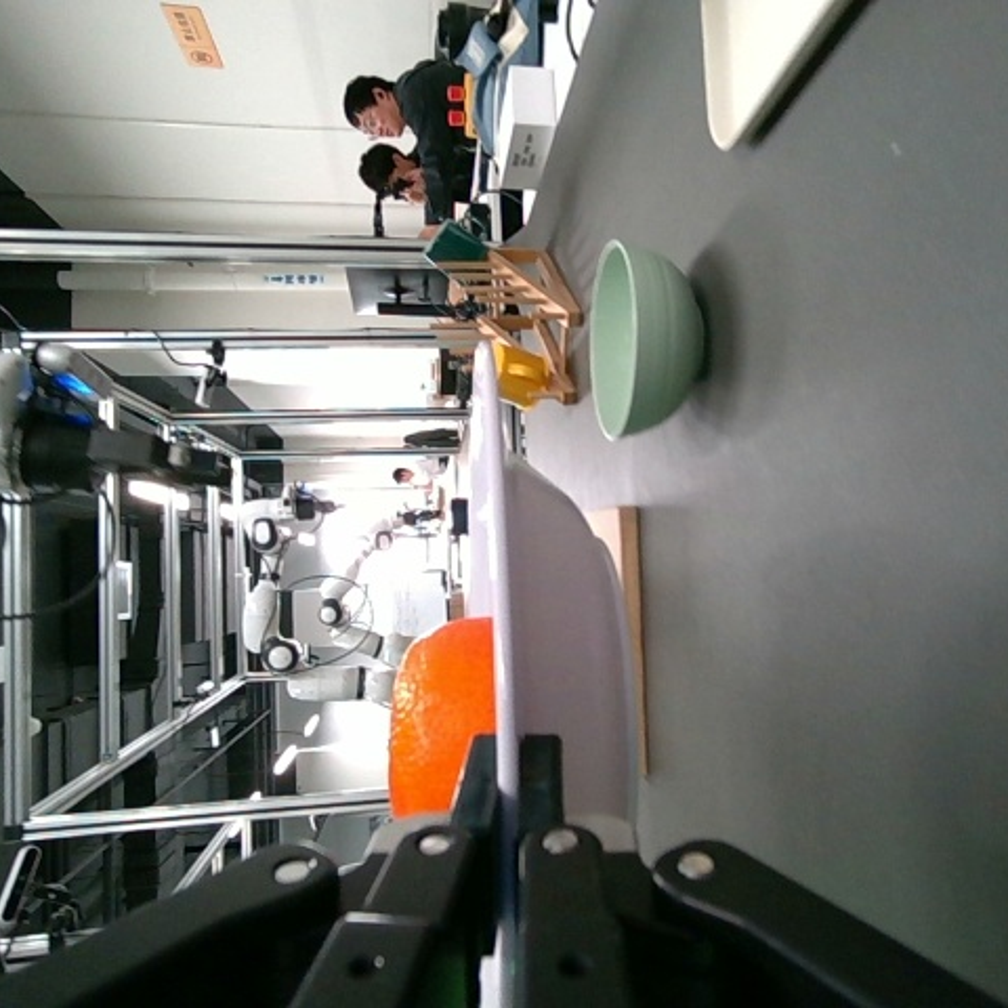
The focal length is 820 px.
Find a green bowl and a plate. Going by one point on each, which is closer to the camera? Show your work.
Green bowl: at (647, 334), depth ≈ 49.4 cm
Plate: at (761, 43), depth ≈ 42.4 cm
Depths: 42.4 < 49.4
Closer: plate
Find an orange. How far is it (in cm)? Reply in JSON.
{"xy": [444, 683], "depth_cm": 21.2}
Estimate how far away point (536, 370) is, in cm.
100.0
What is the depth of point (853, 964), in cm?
9.0
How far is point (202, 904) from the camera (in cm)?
10.3
